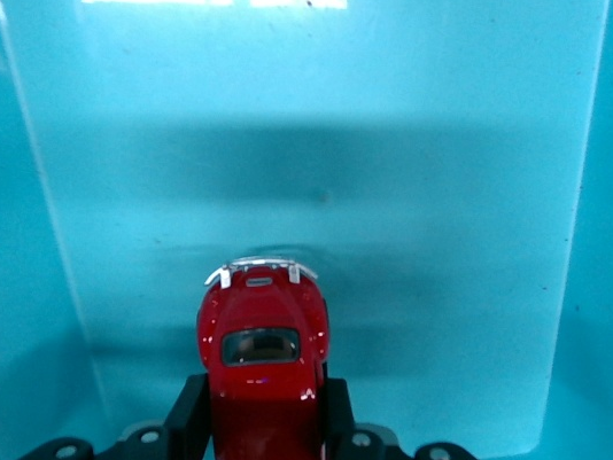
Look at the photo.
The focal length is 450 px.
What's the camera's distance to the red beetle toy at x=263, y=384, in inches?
Looks like 5.1 inches.
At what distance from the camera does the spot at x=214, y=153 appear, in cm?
Roughly 17.6 centimetres.
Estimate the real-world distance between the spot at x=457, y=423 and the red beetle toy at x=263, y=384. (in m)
Looks like 0.143 metres.
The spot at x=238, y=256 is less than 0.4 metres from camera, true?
Yes
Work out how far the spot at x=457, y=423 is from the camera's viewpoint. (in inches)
Somewhere near 8.9 inches.
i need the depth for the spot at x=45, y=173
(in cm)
Estimated at 17.3 centimetres.
